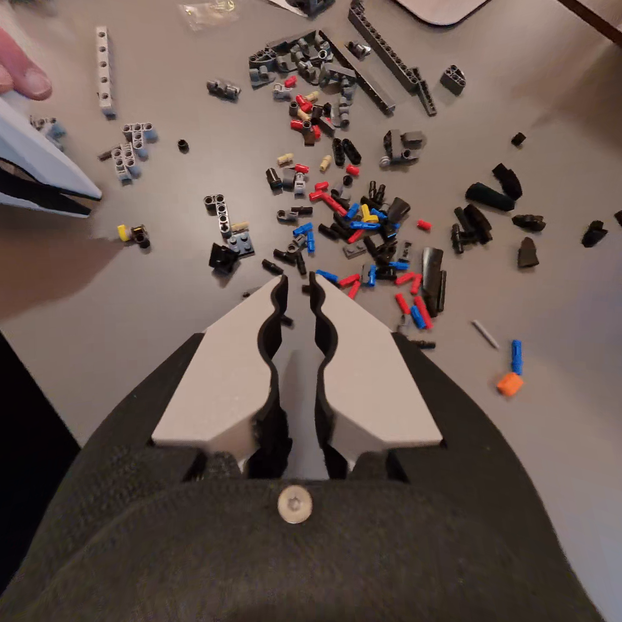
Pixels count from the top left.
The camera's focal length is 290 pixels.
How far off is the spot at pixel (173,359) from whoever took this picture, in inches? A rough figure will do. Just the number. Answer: 3
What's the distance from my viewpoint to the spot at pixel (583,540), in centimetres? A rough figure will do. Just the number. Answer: 19
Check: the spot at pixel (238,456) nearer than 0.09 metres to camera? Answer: Yes
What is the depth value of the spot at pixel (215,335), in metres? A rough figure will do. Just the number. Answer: 0.09
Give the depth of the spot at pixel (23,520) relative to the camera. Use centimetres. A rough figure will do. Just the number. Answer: 23
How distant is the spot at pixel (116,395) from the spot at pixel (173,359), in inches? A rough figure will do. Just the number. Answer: 5
